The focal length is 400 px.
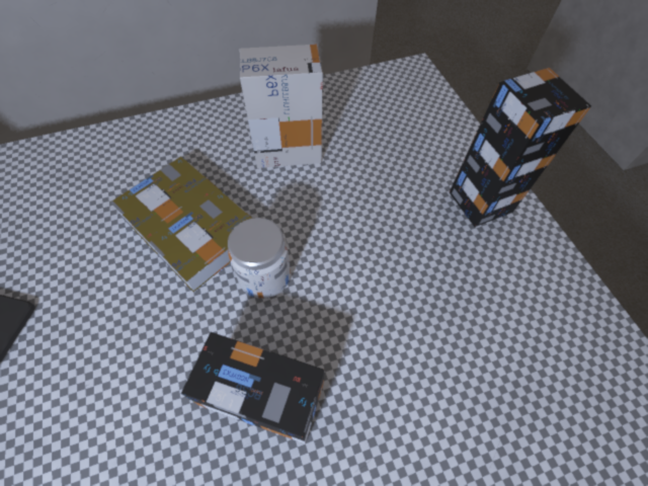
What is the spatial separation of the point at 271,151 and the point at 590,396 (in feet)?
1.713

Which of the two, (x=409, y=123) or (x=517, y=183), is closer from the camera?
(x=517, y=183)

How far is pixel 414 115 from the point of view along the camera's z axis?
69.9cm

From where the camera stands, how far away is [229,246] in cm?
45.0

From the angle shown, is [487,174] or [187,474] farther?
[487,174]

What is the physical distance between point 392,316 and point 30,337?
17.65 inches

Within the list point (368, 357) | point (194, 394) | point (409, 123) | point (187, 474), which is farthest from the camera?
point (409, 123)

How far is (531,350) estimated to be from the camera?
489mm

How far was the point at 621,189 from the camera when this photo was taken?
1.595 meters

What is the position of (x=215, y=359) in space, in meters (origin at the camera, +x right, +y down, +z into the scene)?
(-0.110, 0.118, 0.402)

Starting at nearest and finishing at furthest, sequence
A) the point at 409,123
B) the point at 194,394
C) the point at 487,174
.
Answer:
1. the point at 194,394
2. the point at 487,174
3. the point at 409,123

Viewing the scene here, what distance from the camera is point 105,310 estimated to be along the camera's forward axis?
0.507 metres

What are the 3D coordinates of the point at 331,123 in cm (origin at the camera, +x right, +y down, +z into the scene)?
(1.3, -20.7, 68.7)

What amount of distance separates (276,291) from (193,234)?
136 mm

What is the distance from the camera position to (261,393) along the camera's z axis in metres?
0.386

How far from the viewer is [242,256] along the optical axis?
0.443 m

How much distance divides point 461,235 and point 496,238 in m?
0.051

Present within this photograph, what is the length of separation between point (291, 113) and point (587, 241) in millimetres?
1385

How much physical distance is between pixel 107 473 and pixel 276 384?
0.685ft

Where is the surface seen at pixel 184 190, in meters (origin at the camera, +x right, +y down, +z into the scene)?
(-0.198, -0.074, 0.565)

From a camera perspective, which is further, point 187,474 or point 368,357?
point 368,357

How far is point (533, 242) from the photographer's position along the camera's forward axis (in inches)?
22.42

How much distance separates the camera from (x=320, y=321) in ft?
1.654
